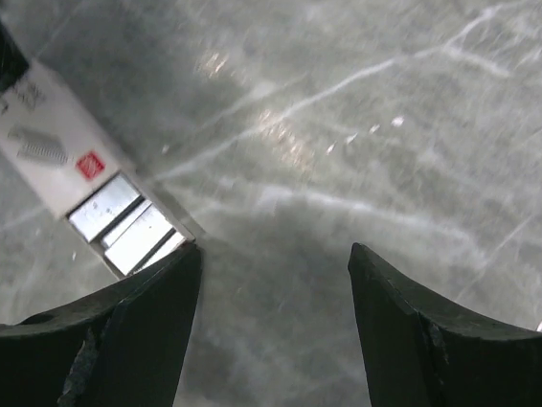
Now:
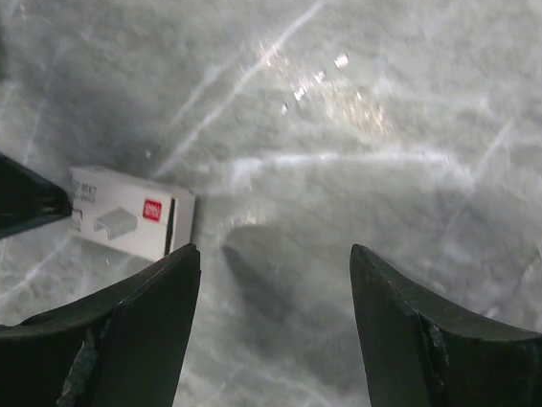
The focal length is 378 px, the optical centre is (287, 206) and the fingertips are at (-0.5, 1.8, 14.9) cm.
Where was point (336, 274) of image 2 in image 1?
[342, 325]
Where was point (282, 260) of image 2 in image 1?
[288, 297]
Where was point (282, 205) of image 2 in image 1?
[303, 243]
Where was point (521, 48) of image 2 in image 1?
out of view
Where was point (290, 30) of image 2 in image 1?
[357, 76]
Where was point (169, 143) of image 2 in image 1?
[194, 144]
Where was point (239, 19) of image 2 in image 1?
[308, 47]
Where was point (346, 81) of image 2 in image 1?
[397, 142]
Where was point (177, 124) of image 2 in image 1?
[210, 127]
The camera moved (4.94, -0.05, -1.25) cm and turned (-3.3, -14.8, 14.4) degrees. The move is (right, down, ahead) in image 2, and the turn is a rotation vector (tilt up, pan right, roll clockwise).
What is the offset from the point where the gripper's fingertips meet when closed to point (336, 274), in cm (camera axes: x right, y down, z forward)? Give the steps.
In image 1: (342, 325)
Lens distortion: small
With the camera's turn undone = (342, 325) rotated by (3.3, 14.8, -14.4) degrees = (473, 279)
Disparity in x = 473 - 336 = 137 px
Pixels from centre = 473 - 287 = 186 px
Depth = (focal length * move right - pixels from centre * move ahead) / disparity = (378 * 4.94 - 186 * (-1.25)) / 137 = (1867.32 - (-232.5)) / 137 = 2099.82 / 137 = 15.3 cm
Right of the camera = (x - centre x) * depth / focal length = (336 - 287) * 15.3 / 378 = 2.0 cm
Down from the camera = (y - centre y) * depth / focal length = (274 - 206) * 15.3 / 378 = 2.8 cm
Offset = (right, down, depth) - fingertips = (2.0, 2.8, 15.3) - (-0.5, 1.8, 14.9) = (2.5, 1.0, 0.4) cm
Between the fingers? maybe
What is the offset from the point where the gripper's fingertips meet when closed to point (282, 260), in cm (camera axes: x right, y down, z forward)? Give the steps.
In image 1: (288, 297)
Lens distortion: small
With the camera's turn undone = (288, 297) rotated by (3.3, 14.8, -14.4) degrees = (407, 262)
Disparity in x = 407 - 282 = 125 px
Pixels from centre = 407 - 287 = 120 px
Depth = (focal length * move right - pixels from centre * move ahead) / disparity = (378 * 4.94 - 120 * (-1.25)) / 125 = (1867.32 - (-150)) / 125 = 2017.32 / 125 = 16.1 cm
Right of the camera = (x - centre x) * depth / focal length = (282 - 287) * 16.1 / 378 = -0.2 cm
Down from the camera = (y - centre y) * depth / focal length = (260 - 206) * 16.1 / 378 = 2.3 cm
Offset = (right, down, depth) - fingertips = (-0.2, 2.3, 16.1) - (-0.5, 1.8, 14.9) = (0.3, 0.5, 1.2) cm
Between the fingers? maybe
